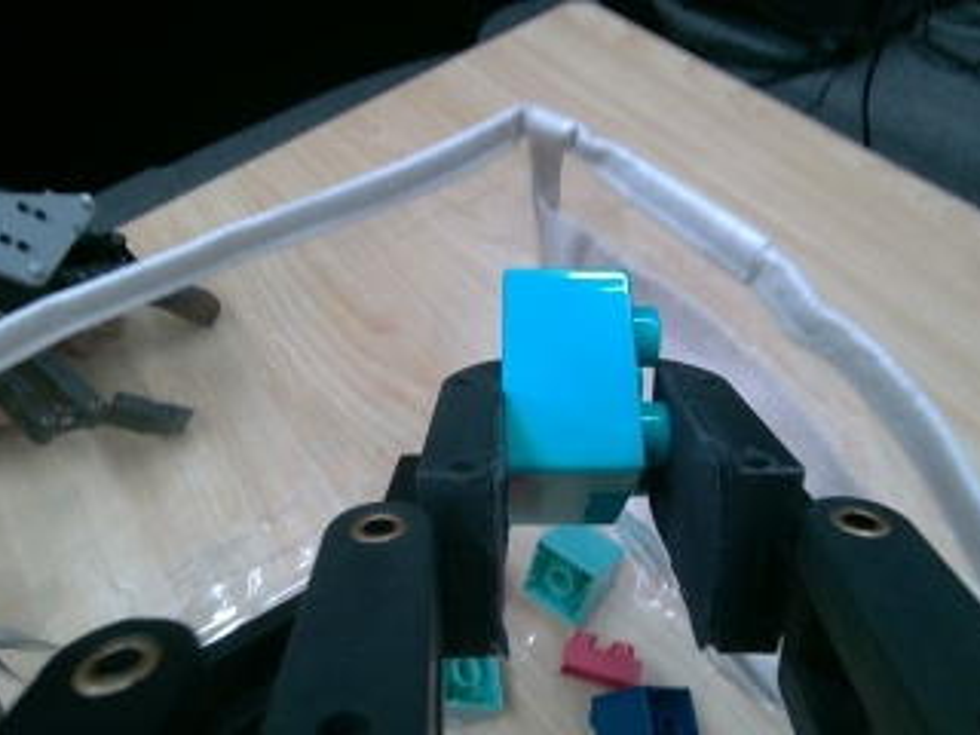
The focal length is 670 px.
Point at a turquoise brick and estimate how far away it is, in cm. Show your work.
Position in the image: (574, 558)
Opposite edges: (536, 546), (605, 592)
Apparent span = sqrt((605 - 536)**2 + (592 - 546)**2) = 83 px
True span ~ 3.6 cm
Distance from the camera = focal length * true span / apparent span = 670 * 3.6 / 83 = 29.1 cm
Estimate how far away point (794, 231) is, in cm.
43.0
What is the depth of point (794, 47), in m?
1.601
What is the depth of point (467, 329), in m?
0.405
